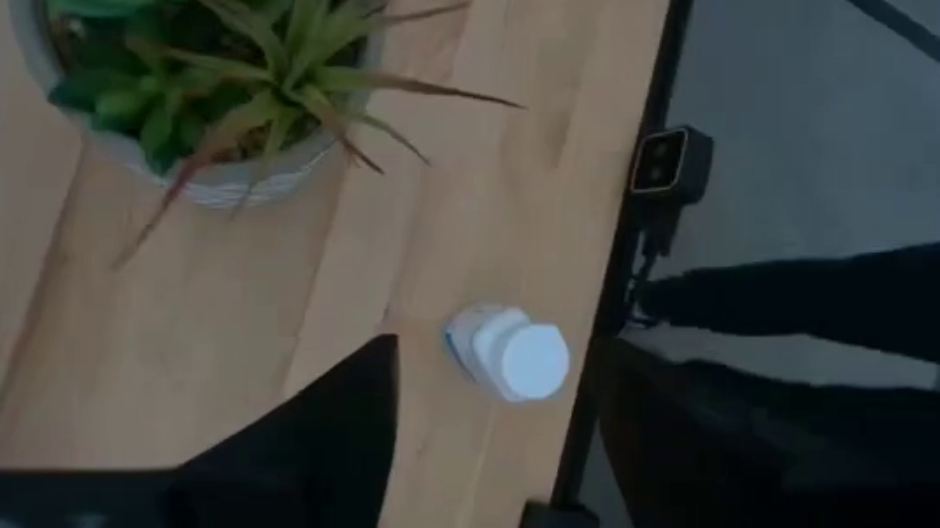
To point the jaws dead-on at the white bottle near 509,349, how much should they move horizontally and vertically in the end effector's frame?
right 2.1 cm; down 9.0 cm
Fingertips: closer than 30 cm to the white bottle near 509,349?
yes
